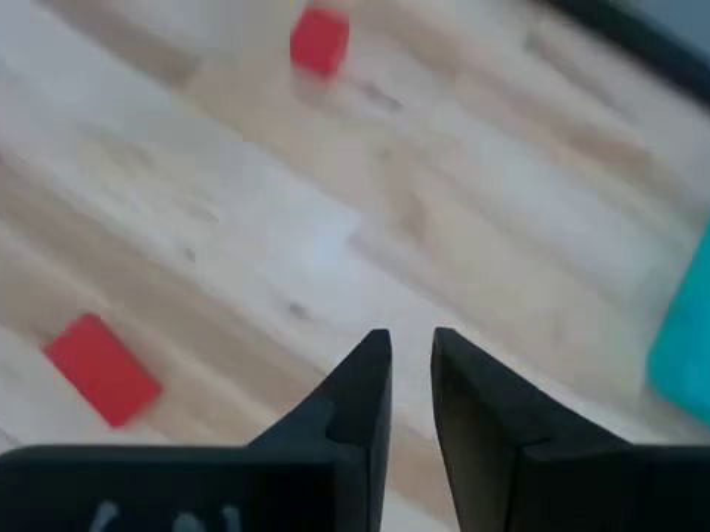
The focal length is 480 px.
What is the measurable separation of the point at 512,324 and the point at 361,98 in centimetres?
19.2

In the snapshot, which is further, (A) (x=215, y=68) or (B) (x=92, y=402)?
(A) (x=215, y=68)

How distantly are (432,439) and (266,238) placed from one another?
16.6 cm

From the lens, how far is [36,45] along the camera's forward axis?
32.7 centimetres

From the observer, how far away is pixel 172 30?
341 mm

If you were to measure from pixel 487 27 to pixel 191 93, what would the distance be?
0.759 feet

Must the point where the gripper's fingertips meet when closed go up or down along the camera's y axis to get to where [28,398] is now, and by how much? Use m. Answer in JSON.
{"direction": "down", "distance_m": 0.058}

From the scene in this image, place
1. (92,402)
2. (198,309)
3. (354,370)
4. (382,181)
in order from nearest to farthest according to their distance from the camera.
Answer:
(354,370)
(92,402)
(198,309)
(382,181)

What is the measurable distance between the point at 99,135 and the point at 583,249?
34.2cm

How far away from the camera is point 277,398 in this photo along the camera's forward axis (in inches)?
11.51

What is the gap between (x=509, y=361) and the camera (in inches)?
12.35

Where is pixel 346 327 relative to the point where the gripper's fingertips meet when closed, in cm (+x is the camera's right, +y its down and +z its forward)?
(-1.8, 2.0, 19.8)

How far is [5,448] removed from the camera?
0.270 m

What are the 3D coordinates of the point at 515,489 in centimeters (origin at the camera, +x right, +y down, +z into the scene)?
(2.0, 2.9, 6.0)

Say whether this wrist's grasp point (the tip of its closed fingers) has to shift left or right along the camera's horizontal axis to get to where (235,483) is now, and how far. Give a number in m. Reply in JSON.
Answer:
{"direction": "left", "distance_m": 0.021}

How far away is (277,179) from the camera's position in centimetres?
32.5

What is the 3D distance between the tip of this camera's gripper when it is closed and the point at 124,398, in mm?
221

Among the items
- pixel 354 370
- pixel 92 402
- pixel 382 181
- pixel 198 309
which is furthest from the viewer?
pixel 382 181

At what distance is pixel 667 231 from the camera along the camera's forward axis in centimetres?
34.9

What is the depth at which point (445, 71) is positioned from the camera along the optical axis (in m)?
0.359

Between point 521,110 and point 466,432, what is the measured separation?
1.096 feet

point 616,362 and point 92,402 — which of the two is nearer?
point 92,402

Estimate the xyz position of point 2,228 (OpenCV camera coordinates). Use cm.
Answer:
(-21.8, -2.3, 29.7)

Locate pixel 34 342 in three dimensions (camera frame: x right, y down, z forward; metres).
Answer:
(-0.190, 0.045, 0.284)

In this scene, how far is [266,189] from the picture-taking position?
1.057 feet

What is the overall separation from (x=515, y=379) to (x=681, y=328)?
289 millimetres
